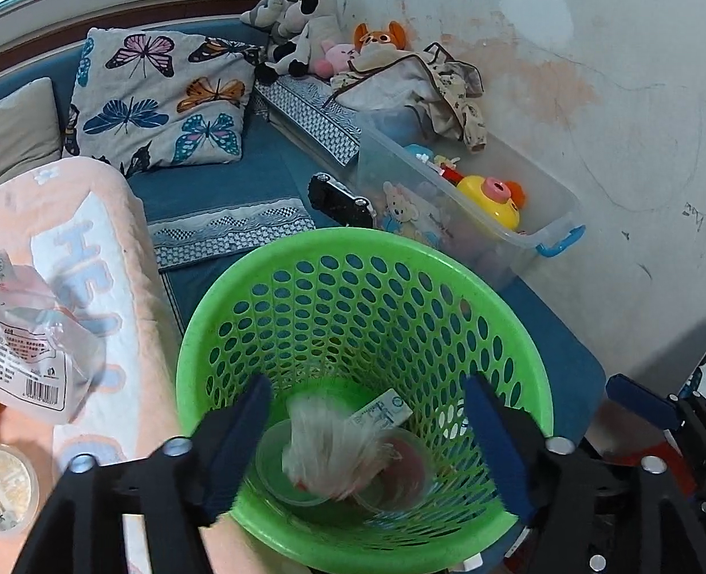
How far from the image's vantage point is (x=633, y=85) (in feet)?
1.385

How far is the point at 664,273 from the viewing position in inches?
19.94

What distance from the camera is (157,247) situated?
2.186ft

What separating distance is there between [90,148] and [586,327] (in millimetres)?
1368

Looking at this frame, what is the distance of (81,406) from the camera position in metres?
0.174

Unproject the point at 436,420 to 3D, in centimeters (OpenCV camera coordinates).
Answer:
(9.2, 14.8, 36.4)

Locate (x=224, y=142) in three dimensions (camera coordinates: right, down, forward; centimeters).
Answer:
(-36.1, -40.0, 87.9)

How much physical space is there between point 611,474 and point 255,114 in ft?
4.308

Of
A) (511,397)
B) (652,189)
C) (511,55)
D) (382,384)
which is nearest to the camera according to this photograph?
(511,397)

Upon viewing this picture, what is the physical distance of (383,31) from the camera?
82.7 cm

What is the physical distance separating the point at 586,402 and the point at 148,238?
0.823 metres

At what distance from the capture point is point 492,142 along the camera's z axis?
2.404ft

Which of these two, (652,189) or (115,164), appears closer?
(652,189)

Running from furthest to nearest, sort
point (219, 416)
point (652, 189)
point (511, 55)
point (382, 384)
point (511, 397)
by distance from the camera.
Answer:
1. point (511, 55)
2. point (652, 189)
3. point (382, 384)
4. point (511, 397)
5. point (219, 416)

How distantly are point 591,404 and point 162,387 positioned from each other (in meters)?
0.767

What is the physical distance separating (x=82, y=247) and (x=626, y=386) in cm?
44.7

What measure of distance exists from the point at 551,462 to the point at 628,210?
0.719 metres

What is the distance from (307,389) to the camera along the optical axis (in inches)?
17.55

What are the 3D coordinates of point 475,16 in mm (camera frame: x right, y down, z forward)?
(285, -645, 617)

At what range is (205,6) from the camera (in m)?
0.965

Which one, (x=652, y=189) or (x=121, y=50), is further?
(x=121, y=50)

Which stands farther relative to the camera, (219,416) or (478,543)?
(478,543)

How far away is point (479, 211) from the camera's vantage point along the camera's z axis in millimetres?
505
